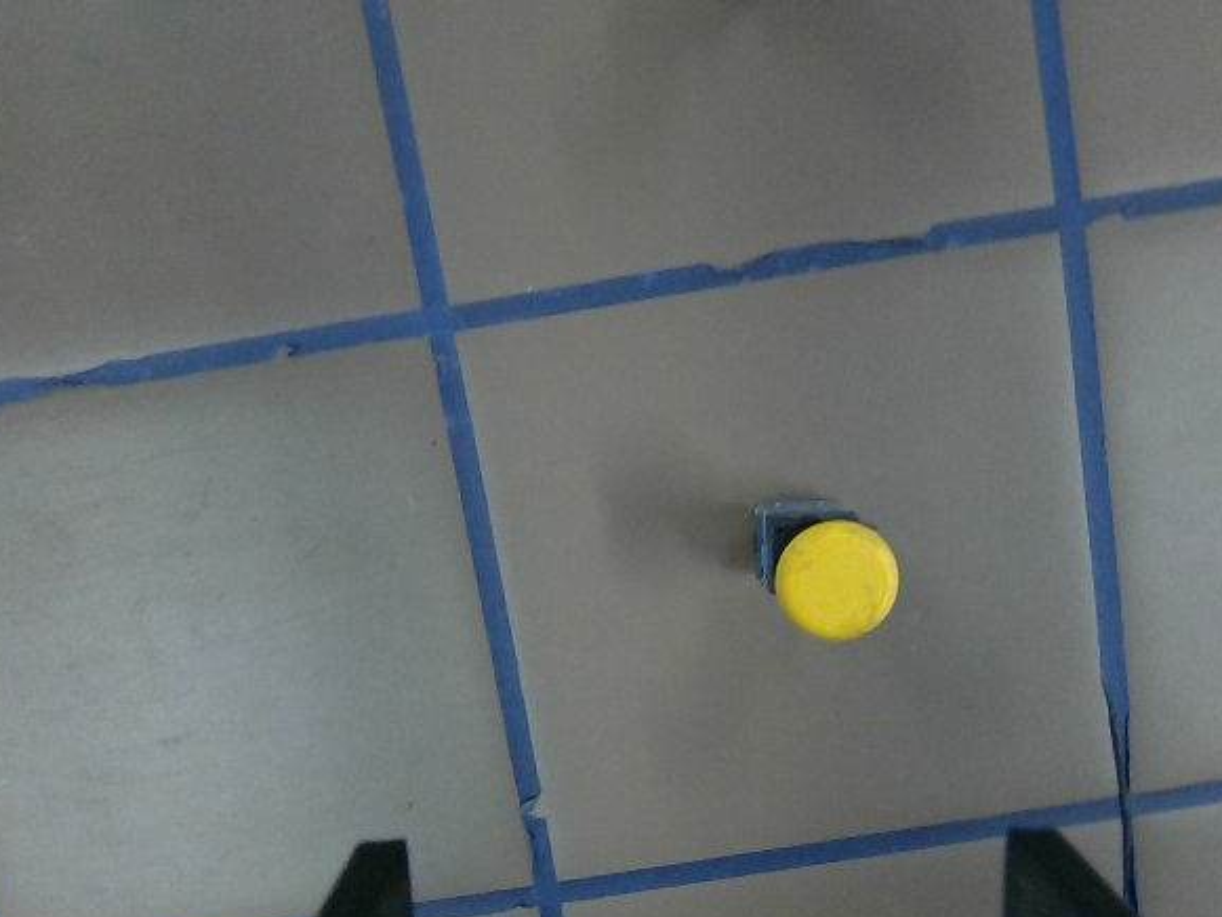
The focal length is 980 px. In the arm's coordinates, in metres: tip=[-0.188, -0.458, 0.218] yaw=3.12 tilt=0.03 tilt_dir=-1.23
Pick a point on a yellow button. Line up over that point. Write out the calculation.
Yellow button: pixel (838, 577)
Where the gripper would land: (666, 600)
Offset right in the picture ≈ 0.053 m
Offset up in the picture ≈ 0.022 m
Picture right, in the arm's axes = (cos(yaw), sin(yaw)) = (cos(3.12), sin(3.12)) = (-1.000, 0.022)
Picture up, in the arm's axes = (-sin(yaw), cos(yaw)) = (-0.022, -1.000)
Move = offset right × picture right + offset up × picture up = 0.053 × (-1.000, 0.022) + 0.022 × (-0.022, -1.000) = (-0.053, -0.021) m
Goal = tip + move = (-0.188, -0.458) + (-0.053, -0.021) = (-0.241, -0.479) m
Distance to move = √((-0.053)² + (-0.021)²) = 0.057 m
Already lined up (within 0.02 m)? 0.057 ≥ 0.02, so no
